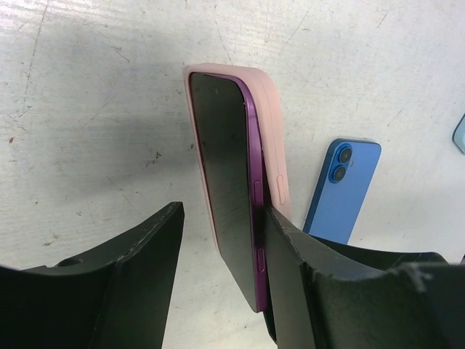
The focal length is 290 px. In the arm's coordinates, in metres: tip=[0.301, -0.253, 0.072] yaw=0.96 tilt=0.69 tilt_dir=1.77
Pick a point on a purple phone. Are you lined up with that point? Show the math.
Purple phone: pixel (225, 182)
Spot straight below the gripper: (182, 173)
Gap right in the image ≈ 0.012 m
Gap up in the image ≈ 0.007 m (measured parallel to the ground, though from here the point appears below the landing spot)
Image right, in the arm's axes = (cos(yaw), sin(yaw)) = (cos(0.96), sin(0.96)) = (0.574, 0.819)
Image up, in the arm's axes = (-sin(yaw), cos(yaw)) = (-0.819, 0.574)
Move = gap right * image right + gap up * image up = 0.012 * (0.574, 0.819) + 0.007 * (-0.819, 0.574) = (0.001, 0.014) m
New position = tip + move = (0.301, -0.253) + (0.001, 0.014) = (0.302, -0.239) m
Length of the move = sqrt(0.001^2 + 0.014^2) = 0.014 m
Lined up (within 0.02 m)? 0.014 < 0.02, so yes
